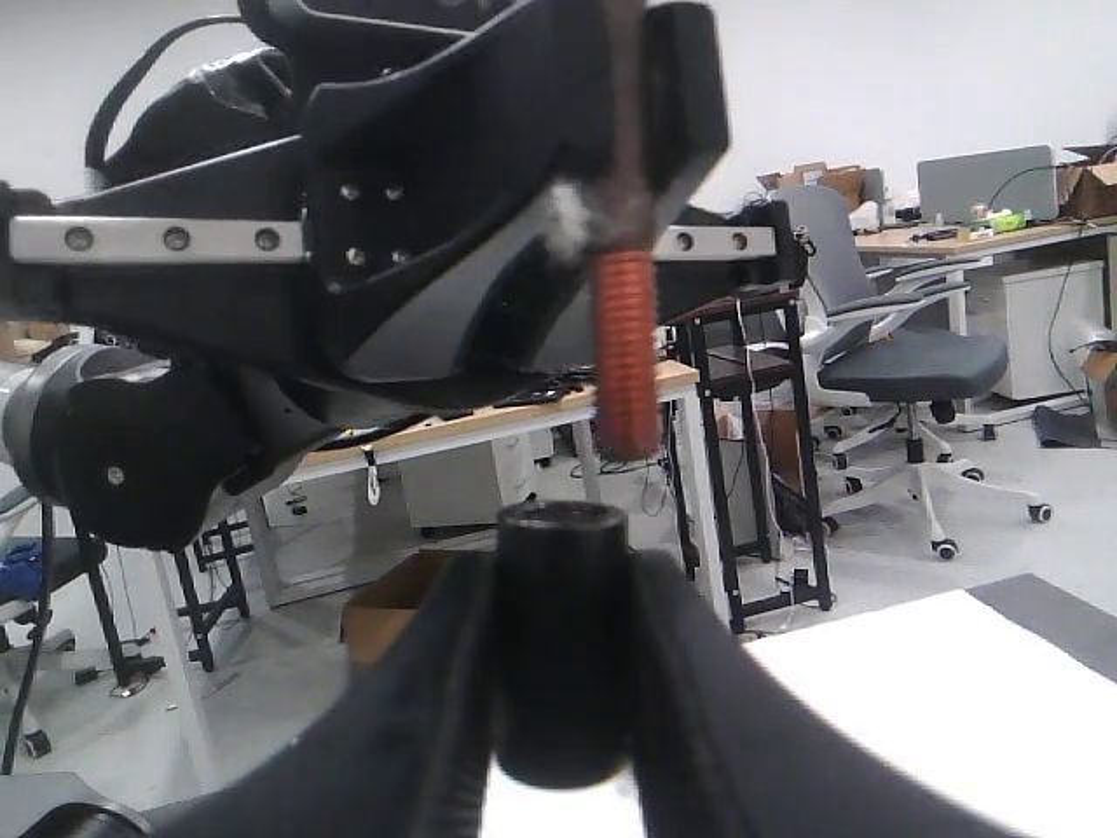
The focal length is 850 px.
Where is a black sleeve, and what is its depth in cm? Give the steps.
Position in the image: (559, 664)
Opposite edges: (562, 501), (562, 788)
Size in pixels = 788 − 501 = 287 px
Actual size ≈ 3.4 cm
Depth = focal length × actual size / size in pixels = 850 × 3.4 / 287 = 10.1 cm
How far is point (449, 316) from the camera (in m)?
0.140
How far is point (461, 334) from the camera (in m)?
0.146
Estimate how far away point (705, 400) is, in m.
2.035
